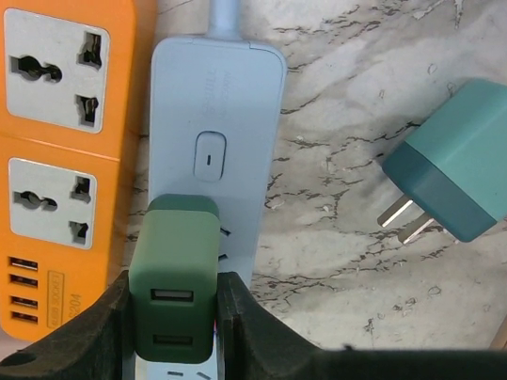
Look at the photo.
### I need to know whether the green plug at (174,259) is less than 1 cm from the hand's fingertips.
no

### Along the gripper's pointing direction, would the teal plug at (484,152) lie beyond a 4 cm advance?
no

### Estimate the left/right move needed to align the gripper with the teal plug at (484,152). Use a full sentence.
For the fingers to line up with the teal plug at (484,152), the hand should shift 10.5 cm to the right.

